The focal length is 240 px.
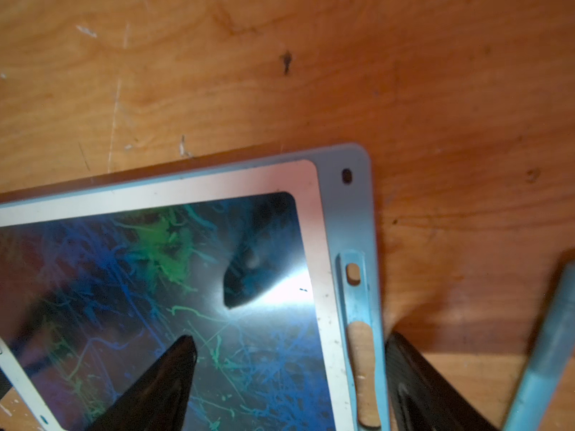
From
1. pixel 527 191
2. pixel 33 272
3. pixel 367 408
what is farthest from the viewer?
pixel 33 272

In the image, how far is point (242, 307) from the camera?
0.102m

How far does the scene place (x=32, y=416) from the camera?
0.224 m

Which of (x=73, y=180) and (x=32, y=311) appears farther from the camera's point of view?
(x=32, y=311)

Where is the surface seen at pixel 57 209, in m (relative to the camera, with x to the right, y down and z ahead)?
(-0.106, -0.003, 0.113)

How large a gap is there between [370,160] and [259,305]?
67 millimetres

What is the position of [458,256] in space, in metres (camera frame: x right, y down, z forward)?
(0.054, 0.012, 0.076)

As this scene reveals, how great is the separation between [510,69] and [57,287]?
0.685 ft

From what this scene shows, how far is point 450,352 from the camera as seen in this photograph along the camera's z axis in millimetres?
88

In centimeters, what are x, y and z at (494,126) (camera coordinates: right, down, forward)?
(5.4, -2.2, 6.2)

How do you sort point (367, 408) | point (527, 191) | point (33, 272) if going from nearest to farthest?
point (527, 191) < point (367, 408) < point (33, 272)

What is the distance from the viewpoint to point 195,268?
10.1 cm

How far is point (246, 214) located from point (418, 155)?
0.187 feet

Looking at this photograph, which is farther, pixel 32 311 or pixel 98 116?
pixel 32 311

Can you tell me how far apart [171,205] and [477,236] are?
0.342ft

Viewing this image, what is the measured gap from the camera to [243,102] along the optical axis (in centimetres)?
7.8

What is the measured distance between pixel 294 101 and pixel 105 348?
0.550 ft

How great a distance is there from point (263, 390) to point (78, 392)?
15.6cm

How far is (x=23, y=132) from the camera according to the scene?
108 mm

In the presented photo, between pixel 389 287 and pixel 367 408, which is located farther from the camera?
pixel 367 408

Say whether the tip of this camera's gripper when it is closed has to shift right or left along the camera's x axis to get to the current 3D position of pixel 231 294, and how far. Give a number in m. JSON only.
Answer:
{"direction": "left", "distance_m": 0.025}

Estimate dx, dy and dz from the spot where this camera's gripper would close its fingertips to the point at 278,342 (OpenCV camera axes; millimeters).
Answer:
(-6, 1, 8)

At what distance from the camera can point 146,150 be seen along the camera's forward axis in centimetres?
9.4

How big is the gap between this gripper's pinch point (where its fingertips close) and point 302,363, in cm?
1.4

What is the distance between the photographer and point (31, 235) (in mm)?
125

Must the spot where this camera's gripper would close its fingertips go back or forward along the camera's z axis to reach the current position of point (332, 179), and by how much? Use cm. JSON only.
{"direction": "back", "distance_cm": 2.1}

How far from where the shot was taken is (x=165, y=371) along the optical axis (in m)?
0.076
